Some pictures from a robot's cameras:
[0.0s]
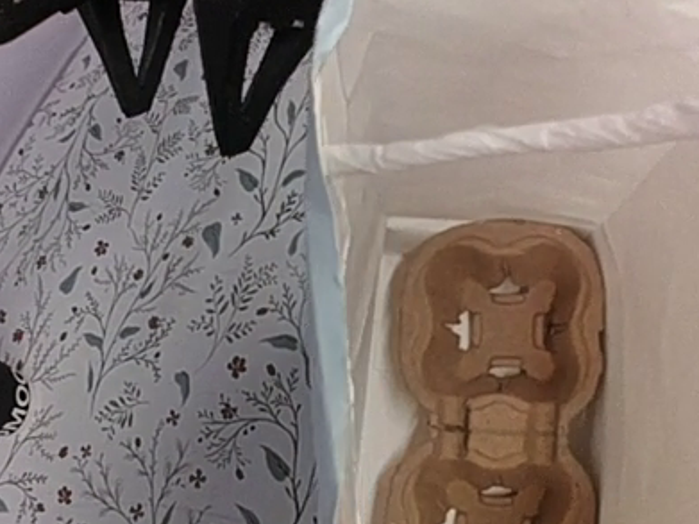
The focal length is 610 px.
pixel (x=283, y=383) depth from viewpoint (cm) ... 44.9
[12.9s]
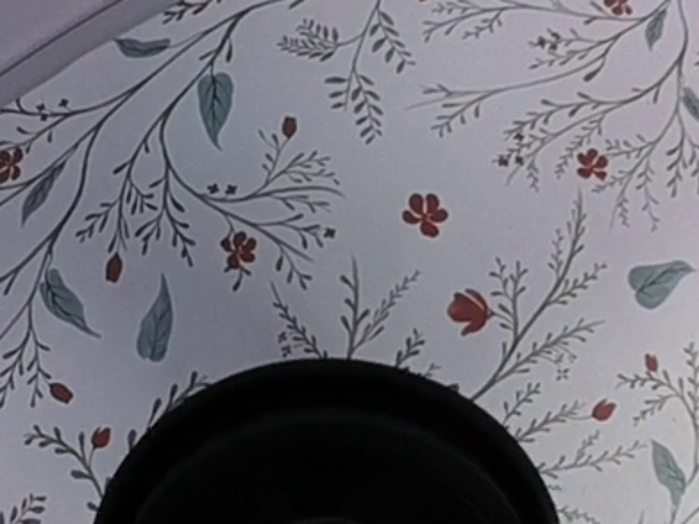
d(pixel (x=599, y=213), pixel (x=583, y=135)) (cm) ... 3.4
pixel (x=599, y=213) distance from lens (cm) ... 22.9
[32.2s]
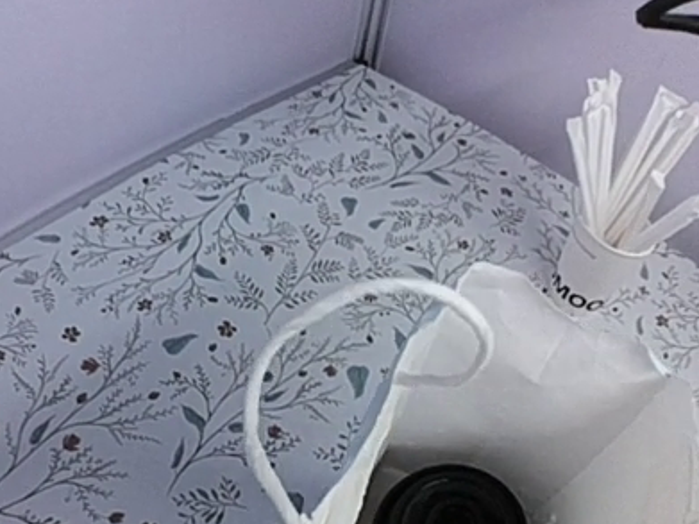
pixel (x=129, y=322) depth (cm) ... 52.3
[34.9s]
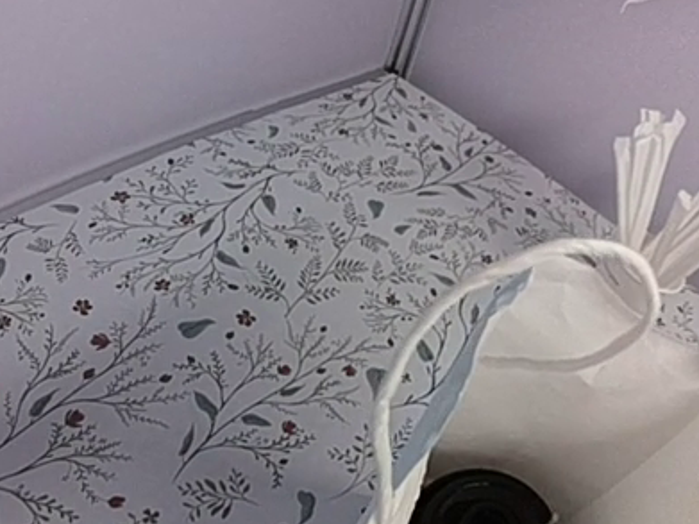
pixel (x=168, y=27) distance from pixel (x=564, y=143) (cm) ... 55.9
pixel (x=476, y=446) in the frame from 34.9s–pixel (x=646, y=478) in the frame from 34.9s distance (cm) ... 9.6
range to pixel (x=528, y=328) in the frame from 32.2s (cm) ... 26.9
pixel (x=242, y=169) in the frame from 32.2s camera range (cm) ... 69.3
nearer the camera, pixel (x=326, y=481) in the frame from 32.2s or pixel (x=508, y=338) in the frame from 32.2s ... pixel (x=508, y=338) in the frame from 32.2s
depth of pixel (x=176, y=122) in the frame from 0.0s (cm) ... 59.5
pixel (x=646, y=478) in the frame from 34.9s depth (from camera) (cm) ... 26.5
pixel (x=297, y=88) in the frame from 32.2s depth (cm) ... 83.2
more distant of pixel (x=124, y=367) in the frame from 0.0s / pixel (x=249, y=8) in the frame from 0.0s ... pixel (x=124, y=367) in the frame from 0.0s
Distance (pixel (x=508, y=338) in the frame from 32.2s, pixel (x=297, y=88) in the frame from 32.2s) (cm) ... 64.1
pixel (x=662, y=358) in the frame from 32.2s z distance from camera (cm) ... 59.7
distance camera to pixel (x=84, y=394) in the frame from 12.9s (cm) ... 20.9
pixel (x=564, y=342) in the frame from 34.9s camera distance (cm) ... 26.2
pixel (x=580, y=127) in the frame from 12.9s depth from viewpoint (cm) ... 23.7
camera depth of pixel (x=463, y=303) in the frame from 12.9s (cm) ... 22.0
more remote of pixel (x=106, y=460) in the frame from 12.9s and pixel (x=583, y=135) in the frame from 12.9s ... pixel (x=583, y=135) in the frame from 12.9s
